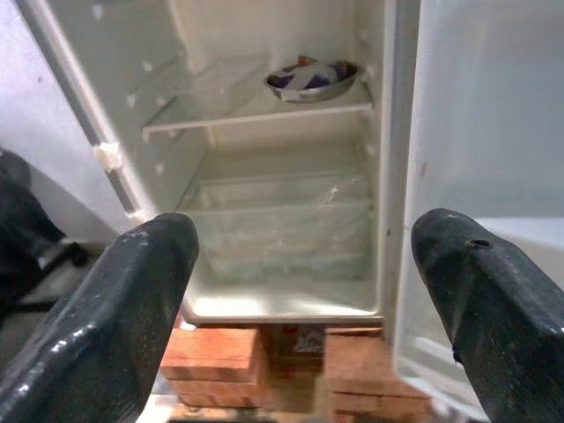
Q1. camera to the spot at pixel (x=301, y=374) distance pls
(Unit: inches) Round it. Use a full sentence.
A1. The spot at pixel (x=301, y=374) has a depth from the camera of 36 inches.

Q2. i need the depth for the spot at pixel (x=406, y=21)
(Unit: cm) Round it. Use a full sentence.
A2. From the viewpoint of this photo, the spot at pixel (x=406, y=21) is 35 centimetres away.

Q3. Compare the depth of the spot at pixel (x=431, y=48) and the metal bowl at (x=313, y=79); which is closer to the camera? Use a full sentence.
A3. Of the metal bowl at (x=313, y=79) and the spot at pixel (x=431, y=48), the one nearer the lens is the spot at pixel (x=431, y=48).

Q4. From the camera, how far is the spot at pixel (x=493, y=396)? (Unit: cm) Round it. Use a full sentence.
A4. In this image, the depth of the spot at pixel (x=493, y=396) is roughly 7 centimetres.

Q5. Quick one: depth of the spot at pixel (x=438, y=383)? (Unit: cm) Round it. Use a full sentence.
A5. From where the picture was taken, the spot at pixel (x=438, y=383) is about 53 centimetres away.

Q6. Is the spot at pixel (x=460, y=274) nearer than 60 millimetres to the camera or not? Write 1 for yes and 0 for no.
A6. 0

